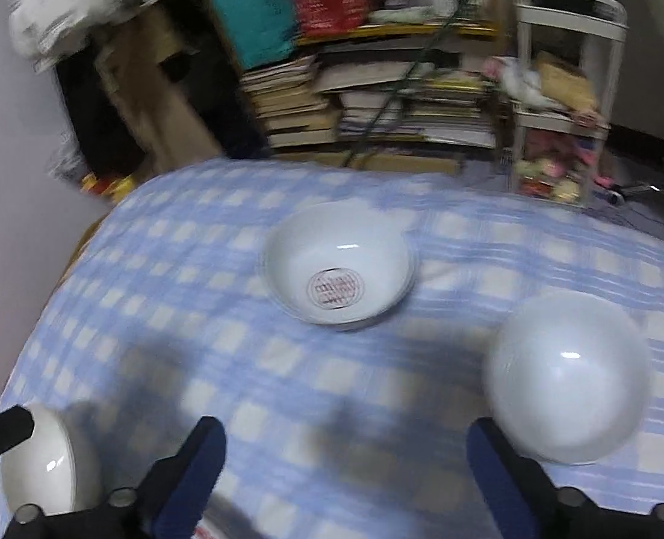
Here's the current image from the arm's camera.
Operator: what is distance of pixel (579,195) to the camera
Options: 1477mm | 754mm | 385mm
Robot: 754mm
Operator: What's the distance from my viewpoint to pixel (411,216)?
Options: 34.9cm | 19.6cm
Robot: 34.9cm
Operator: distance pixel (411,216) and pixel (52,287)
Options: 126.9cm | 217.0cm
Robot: 126.9cm
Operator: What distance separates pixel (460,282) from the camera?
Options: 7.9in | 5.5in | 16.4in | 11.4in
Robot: 11.4in
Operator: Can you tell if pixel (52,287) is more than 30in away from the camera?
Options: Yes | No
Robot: Yes
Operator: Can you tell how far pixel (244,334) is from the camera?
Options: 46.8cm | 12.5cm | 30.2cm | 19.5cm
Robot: 30.2cm
